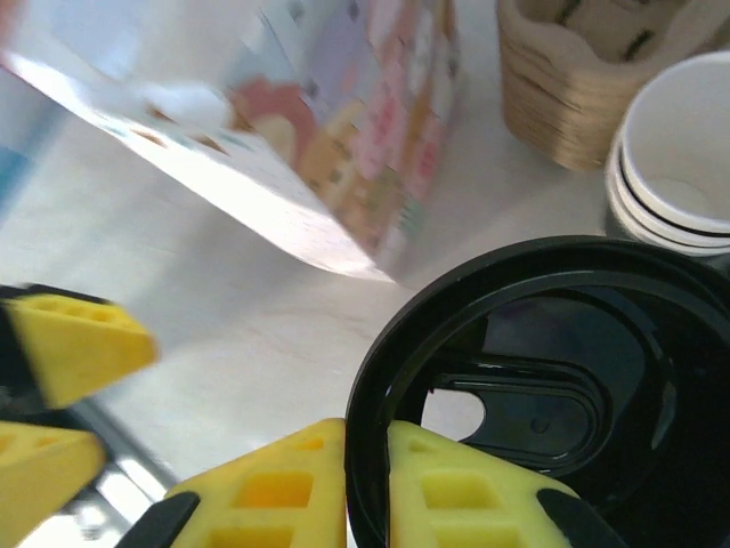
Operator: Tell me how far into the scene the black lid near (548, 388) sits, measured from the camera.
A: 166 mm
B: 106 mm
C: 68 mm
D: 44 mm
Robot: B: 106 mm
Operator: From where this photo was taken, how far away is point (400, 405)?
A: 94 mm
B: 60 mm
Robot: A: 94 mm
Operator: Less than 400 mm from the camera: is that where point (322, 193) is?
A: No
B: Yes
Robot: B: Yes
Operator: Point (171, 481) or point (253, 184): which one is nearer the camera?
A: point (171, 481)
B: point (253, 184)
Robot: B: point (253, 184)
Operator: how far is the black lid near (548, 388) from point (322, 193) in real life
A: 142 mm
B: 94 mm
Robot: A: 142 mm
